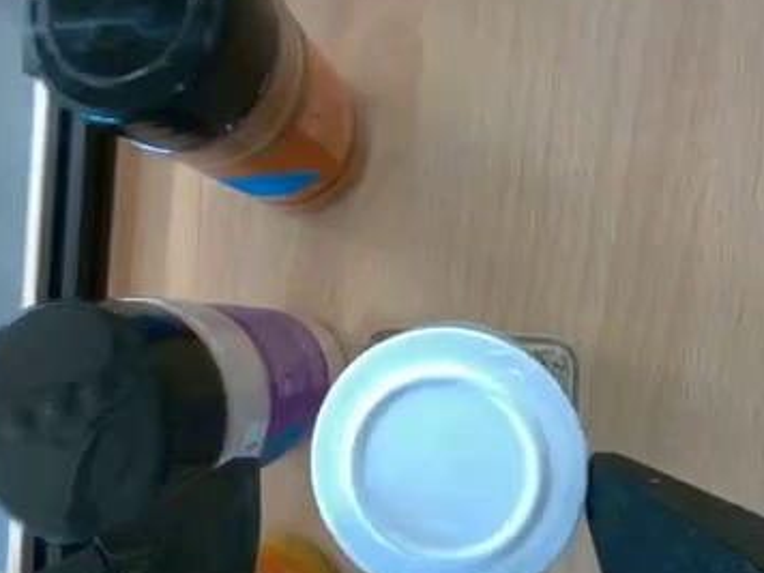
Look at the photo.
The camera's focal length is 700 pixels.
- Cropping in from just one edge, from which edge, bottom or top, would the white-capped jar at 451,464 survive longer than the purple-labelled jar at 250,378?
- top
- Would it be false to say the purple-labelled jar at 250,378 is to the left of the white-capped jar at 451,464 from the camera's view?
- no
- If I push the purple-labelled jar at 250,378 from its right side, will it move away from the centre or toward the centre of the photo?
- away from the centre
